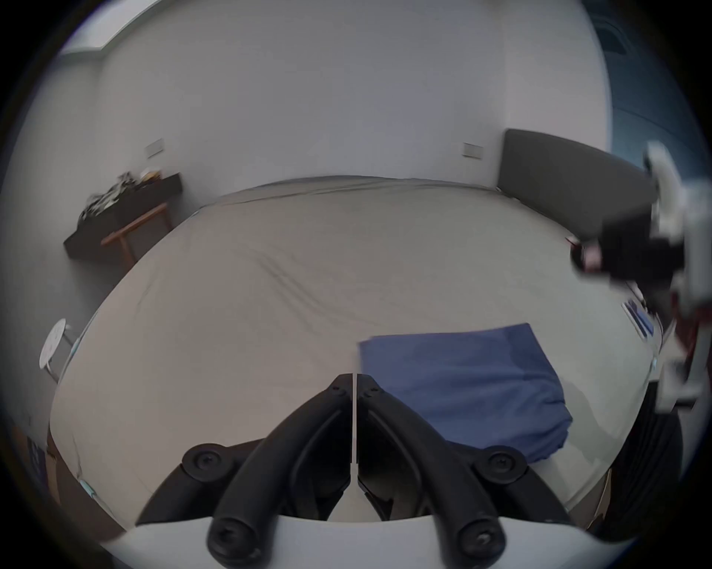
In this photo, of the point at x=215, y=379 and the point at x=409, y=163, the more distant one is the point at x=409, y=163.
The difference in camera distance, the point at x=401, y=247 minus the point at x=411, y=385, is 253mm.
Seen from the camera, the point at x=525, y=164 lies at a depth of 921mm.
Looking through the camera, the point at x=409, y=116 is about 978mm away.
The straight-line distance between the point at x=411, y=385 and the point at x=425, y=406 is 30mm.
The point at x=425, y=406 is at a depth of 197mm.
